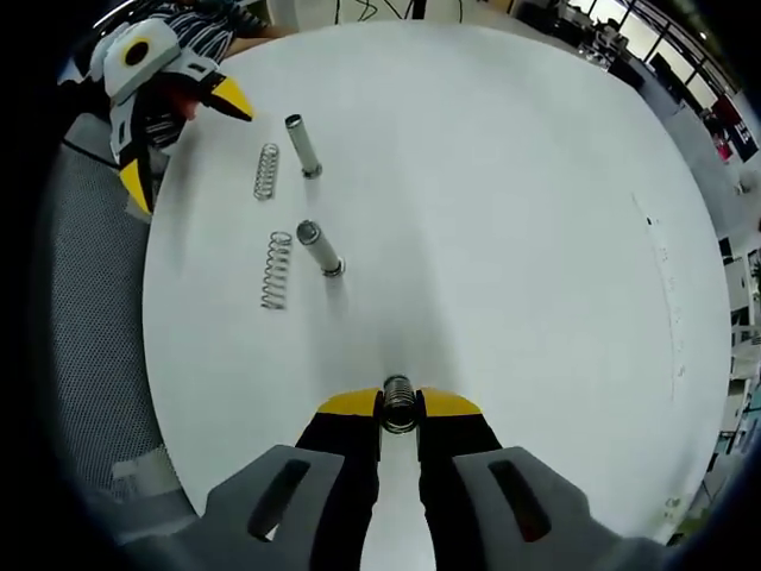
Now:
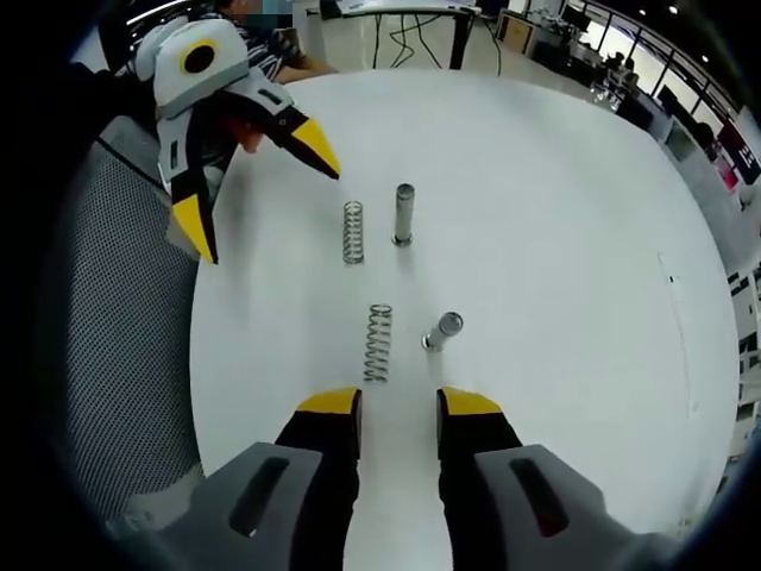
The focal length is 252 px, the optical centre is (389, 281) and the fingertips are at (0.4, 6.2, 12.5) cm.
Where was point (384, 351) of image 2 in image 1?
[282, 277]
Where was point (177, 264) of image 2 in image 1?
[133, 233]
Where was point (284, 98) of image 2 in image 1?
[208, 66]
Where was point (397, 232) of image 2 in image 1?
[304, 165]
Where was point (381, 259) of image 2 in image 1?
[289, 192]
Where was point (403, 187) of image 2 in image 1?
[294, 117]
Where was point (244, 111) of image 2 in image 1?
[178, 84]
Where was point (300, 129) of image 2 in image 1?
[219, 87]
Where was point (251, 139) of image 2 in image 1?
[189, 107]
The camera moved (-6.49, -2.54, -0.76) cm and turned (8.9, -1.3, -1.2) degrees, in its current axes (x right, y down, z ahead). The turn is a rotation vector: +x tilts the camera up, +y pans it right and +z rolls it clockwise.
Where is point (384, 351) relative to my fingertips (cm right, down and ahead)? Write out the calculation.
In image 1: (282, 277)
Lens distortion: small
Without the rotation = (282, 277) rotated by (-8.9, 1.3, 1.2) degrees = (287, 314)
Parallax in x = 287 - 384 = -97 px
Pixels from centre = 287 - 389 = -102 px
Depth = (focal length * move right - pixels from centre * move ahead) / parallax = (252 * (-6.49) - (-102) * (-0.76)) / (-97) = (-1635.48 - 77.52) / (-97) = -1713 / (-97) = 17.7 cm
Right of the camera = (x - centre x) * depth / focal length = (384 - 389) * 17.7 / 252 = -0.4 cm
Down from the camera = (y - centre y) * depth / focal length = (351 - 281) * 17.7 / 252 = 4.9 cm
From the fingertips = (right, down, depth) - fingertips = (-0.4, 4.9, 17.7) - (0.4, 6.2, 12.5) = (-0.8, -1.3, 5.2) cm
Is that point where the fingertips would close? no
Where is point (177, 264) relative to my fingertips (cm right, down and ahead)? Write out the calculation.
In image 1: (133, 233)
Lens distortion: too large to triangulate
Estimated depth: about 19.0 cm
Right of the camera: about -21.8 cm
Down from the camera: about -1.7 cm
From the fingertips = (right, down, depth) - fingertips = (-21.8, -1.7, 19.0) - (0.4, 6.2, 12.5) = (-22.2, -7.9, 6.5) cm
Is that point where the fingertips would close? no
